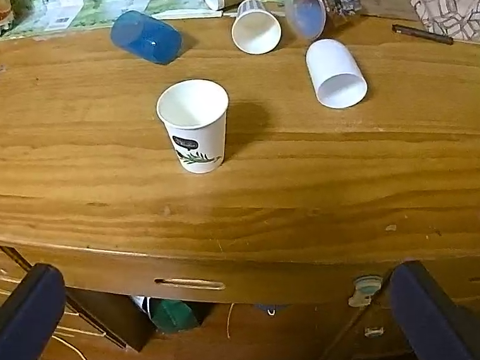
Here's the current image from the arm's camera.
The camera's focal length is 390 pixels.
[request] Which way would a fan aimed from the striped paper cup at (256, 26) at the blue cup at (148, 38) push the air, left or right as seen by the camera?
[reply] left
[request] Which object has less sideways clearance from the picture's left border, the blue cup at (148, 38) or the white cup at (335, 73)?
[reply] the blue cup
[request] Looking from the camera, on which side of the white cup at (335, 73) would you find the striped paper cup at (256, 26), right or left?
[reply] left
